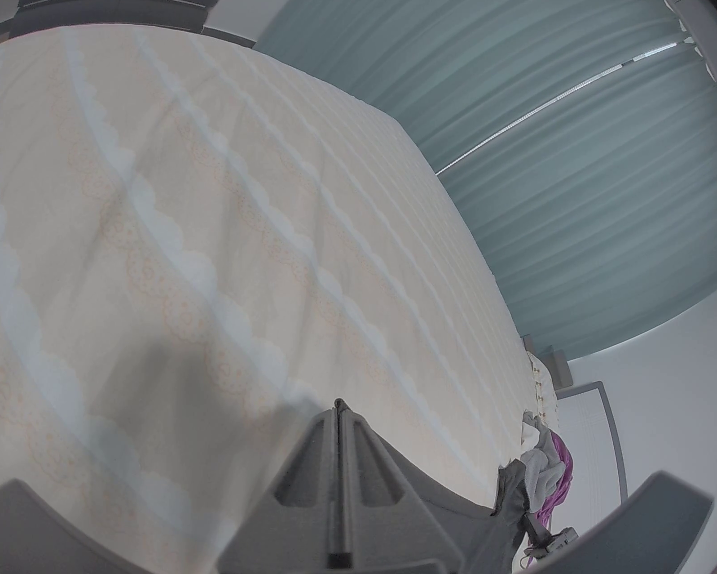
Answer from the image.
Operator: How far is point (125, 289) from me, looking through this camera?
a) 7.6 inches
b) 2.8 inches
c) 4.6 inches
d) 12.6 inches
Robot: b
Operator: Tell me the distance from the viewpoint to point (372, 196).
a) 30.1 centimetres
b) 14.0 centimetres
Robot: a
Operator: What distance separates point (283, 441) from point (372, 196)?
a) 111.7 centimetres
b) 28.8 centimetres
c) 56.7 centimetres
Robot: b
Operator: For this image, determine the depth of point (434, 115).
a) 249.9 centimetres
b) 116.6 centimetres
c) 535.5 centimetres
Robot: b
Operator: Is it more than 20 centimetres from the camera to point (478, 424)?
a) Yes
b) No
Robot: a
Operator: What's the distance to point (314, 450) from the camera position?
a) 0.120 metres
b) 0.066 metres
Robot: b
